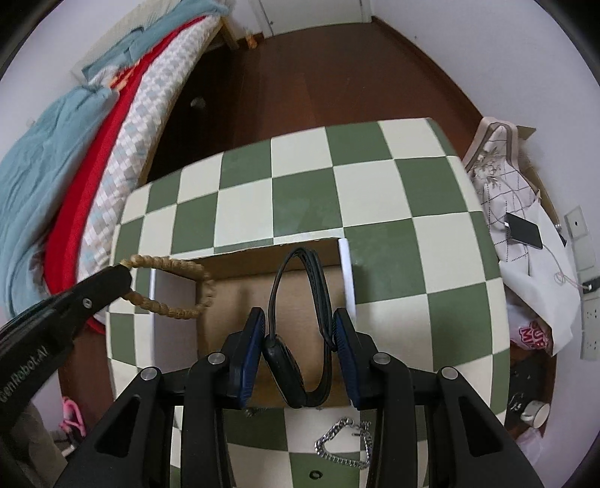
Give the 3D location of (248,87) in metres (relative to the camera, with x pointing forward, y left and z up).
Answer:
(1.058, 0.291, 0.973)

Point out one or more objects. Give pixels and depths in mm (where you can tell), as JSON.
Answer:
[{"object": "checkered table", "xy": [375, 210], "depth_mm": 237}, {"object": "black watch", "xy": [300, 323], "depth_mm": 222}, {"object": "phone", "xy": [523, 231]}, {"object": "small ring", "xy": [316, 475]}, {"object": "box", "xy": [232, 300], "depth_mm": 243}, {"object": "bead bracelet", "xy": [176, 289]}]

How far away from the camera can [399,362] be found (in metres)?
0.07

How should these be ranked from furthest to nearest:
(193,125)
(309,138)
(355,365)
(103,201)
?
(193,125) > (103,201) > (309,138) > (355,365)

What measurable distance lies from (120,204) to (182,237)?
0.27 metres

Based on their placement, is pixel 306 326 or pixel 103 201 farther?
pixel 103 201

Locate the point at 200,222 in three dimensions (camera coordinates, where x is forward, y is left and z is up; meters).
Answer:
(0.284, 0.129, 0.043)

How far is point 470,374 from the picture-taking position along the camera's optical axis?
166mm

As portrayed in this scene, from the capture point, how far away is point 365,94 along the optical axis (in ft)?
2.83

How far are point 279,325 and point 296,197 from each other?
0.470 ft

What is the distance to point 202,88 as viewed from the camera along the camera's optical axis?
1.19m

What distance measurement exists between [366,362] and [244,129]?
110.1 cm

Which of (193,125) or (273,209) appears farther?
(193,125)

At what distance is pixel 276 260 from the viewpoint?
0.20m

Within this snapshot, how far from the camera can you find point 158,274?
0.20 metres

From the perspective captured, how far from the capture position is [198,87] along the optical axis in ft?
3.98

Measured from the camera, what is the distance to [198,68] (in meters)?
1.36

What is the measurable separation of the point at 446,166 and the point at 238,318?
0.31m
